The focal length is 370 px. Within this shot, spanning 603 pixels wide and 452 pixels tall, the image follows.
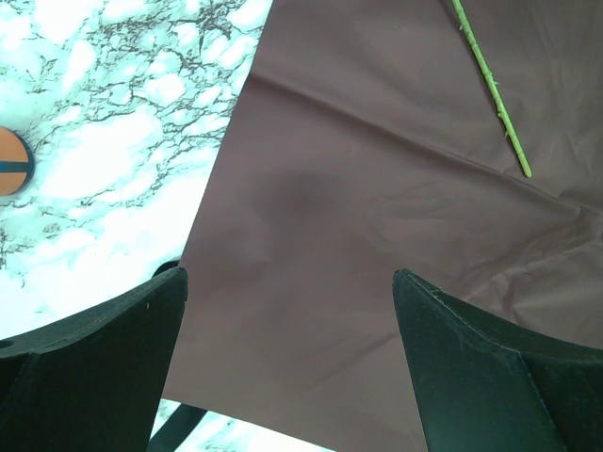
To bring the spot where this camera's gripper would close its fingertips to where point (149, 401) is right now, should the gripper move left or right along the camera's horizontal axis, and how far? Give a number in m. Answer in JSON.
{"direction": "left", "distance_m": 0.042}

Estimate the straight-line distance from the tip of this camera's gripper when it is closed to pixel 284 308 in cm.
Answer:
17.9

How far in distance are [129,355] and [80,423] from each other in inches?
0.91

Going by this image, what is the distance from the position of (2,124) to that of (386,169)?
0.32 meters

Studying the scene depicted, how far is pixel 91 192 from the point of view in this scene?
305 mm

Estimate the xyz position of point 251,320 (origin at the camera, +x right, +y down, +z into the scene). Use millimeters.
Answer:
(-46, 78, 318)

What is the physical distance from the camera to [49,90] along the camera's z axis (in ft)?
0.96

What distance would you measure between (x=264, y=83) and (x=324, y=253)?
0.15 meters

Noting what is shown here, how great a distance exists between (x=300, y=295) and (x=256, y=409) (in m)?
0.11

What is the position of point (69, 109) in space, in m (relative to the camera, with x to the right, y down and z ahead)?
(-0.190, -0.098, 0.295)

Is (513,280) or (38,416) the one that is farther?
(513,280)

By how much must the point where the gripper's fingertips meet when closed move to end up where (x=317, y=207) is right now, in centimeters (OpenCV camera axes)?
(1.8, -3.8, 16.8)

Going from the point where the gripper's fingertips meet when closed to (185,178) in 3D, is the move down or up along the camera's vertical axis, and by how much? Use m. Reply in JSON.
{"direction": "up", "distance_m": 0.062}

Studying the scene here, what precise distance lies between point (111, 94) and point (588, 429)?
0.34 metres

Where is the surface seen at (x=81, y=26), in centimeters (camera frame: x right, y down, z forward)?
(-17.5, -16.0, 28.7)

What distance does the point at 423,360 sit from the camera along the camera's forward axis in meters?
0.11

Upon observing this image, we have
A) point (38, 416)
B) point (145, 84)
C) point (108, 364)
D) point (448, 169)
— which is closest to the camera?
point (38, 416)

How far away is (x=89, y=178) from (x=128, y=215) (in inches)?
1.70

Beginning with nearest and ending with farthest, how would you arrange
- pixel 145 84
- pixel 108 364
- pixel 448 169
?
pixel 108 364, pixel 145 84, pixel 448 169

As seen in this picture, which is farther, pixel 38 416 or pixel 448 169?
pixel 448 169

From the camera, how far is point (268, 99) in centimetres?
30.3

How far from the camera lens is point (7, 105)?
0.954 feet

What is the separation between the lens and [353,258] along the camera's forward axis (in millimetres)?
326

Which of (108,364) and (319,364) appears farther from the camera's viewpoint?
(319,364)

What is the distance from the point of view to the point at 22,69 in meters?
0.29

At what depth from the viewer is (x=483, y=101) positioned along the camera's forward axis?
31.6cm

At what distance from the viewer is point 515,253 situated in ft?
1.10
